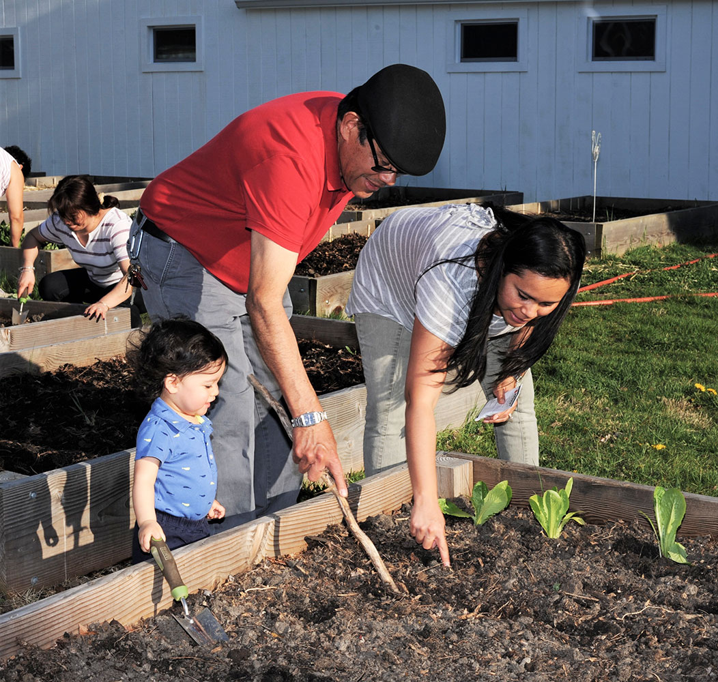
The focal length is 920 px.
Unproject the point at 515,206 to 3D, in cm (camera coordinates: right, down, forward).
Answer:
(162, -138, 949)

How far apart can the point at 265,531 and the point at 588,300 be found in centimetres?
461

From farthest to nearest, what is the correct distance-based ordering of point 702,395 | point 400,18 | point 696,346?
point 400,18 → point 696,346 → point 702,395

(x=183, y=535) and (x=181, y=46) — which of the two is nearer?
(x=183, y=535)

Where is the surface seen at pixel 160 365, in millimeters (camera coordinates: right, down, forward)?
(-570, 71, 2637)

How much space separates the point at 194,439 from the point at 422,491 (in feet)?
2.40

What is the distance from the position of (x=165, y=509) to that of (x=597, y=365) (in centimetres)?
313

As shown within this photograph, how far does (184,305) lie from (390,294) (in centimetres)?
67

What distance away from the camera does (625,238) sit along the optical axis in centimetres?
833

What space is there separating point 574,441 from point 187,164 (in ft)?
7.23

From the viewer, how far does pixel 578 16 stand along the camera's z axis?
10.6 metres

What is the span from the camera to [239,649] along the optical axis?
2.21m

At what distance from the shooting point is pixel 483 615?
2439 mm

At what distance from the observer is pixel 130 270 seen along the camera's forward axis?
3236 mm

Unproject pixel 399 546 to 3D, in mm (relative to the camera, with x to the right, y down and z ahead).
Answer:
(125, 633, 2830)

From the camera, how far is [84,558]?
3068 millimetres

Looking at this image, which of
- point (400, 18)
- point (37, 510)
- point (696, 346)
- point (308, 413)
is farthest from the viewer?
point (400, 18)

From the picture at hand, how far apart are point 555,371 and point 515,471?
6.73ft

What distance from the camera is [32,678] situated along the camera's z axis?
2.01m

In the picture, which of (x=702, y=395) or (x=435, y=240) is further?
(x=702, y=395)

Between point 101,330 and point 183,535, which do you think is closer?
point 183,535

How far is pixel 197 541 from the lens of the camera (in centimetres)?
247

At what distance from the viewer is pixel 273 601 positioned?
2463 mm
